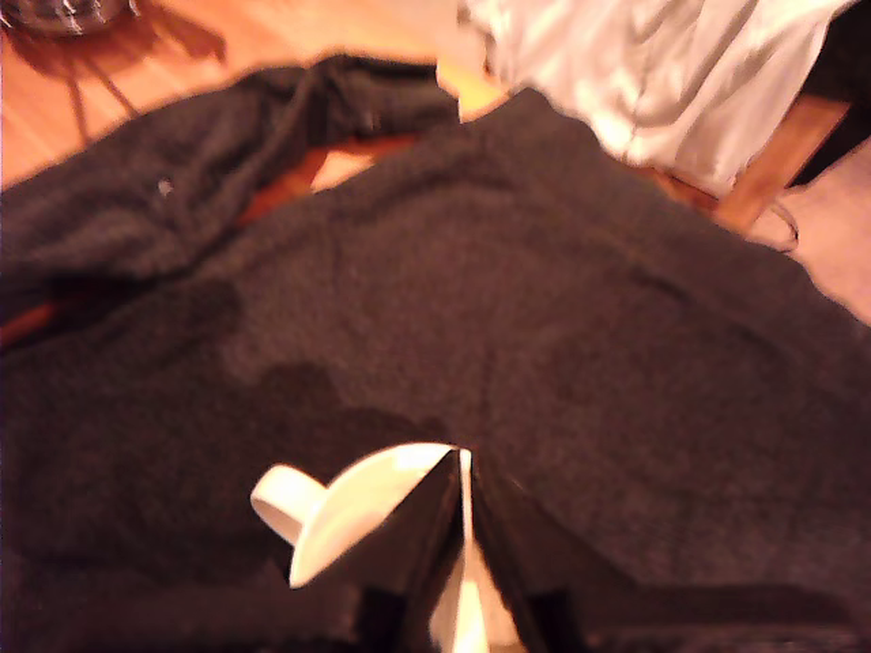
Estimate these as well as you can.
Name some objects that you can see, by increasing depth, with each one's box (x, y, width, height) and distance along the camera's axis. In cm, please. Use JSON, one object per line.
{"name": "dark grey shirt", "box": [3, 58, 868, 592], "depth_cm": 31.6}
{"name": "white cloth", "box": [460, 0, 393, 196], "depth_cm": 48.1}

